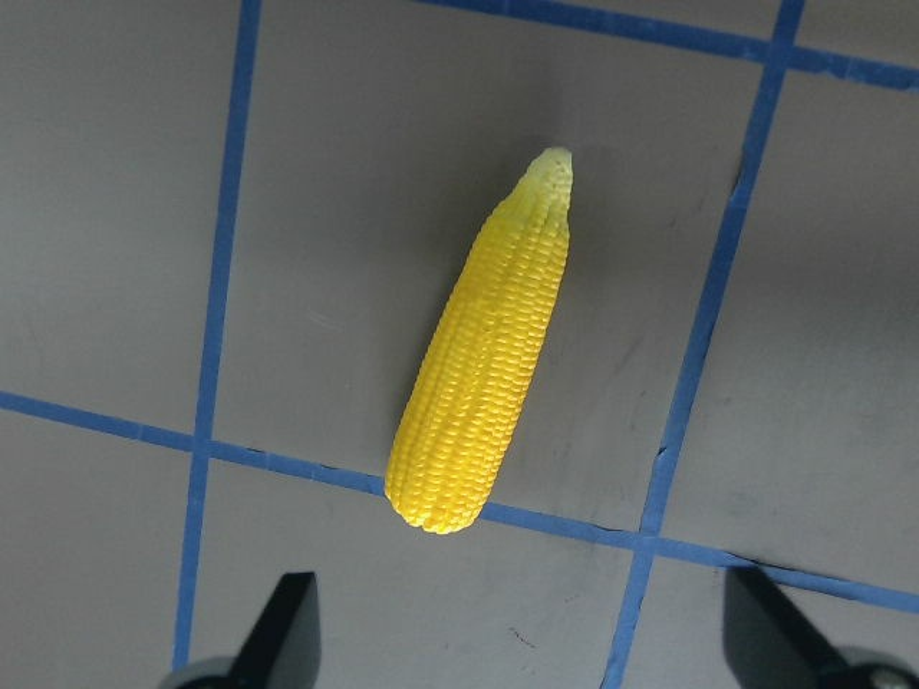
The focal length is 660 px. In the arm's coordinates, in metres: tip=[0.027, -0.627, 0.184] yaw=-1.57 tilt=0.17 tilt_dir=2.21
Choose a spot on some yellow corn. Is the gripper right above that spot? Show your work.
Yellow corn: at (461, 415)
Going straight down, the gripper lands at: (536, 390)
Gap right in the image ≈ -0.032 m
Gap up in the image ≈ 0.000 m
Image right, in the arm's axes = (cos(yaw), sin(yaw)) = (cos(-1.57), sin(-1.57)) = (0.001, -1.000)
Image up, in the arm's axes = (-sin(yaw), cos(yaw)) = (1.000, 0.001)
Move = gap right × image right + gap up × image up = -0.032 × (0.001, -1.000) + 0.000 × (1.000, 0.001) = (0.000, 0.032) m
New position = tip + move = (0.027, -0.627) + (0.000, 0.032) = (0.027, -0.595) m
Distance to move = √(0.000² + 0.032²) = 0.032 m
Lined up (within 0.02 m)? 0.032 ≥ 0.02, so no
